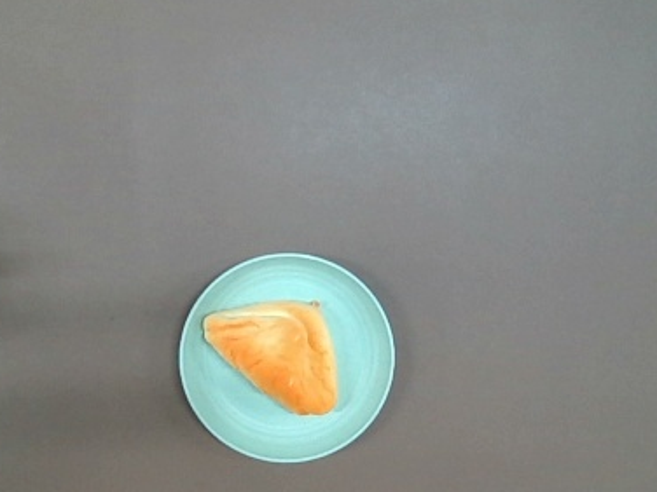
If you measured straight from pixel (273,471) to pixel (177,344) with a ruler, what would you get? In cm, please. A rough figure will do.
=> 16 centimetres.
What depth does the camera see pixel (477,290) at? In cm, please. A rough figure will do.
=> 65 centimetres.
Let me know the depth of pixel (297,145). In cm, please. A rough figure will do.
=> 63 centimetres.
Pixel (254,135): more than 100 centimetres from the lens or not?
=> No.
Pixel (254,135) and pixel (297,145): distance? In cm, please. A rough figure will do.
=> 4 centimetres.
What's the length of the vector from pixel (14,140) to pixel (477,290)? In cm, please. A rough figure will do.
=> 45 centimetres.
Let me know the depth of pixel (14,140). In cm, please. A rough figure will do.
=> 61 centimetres.
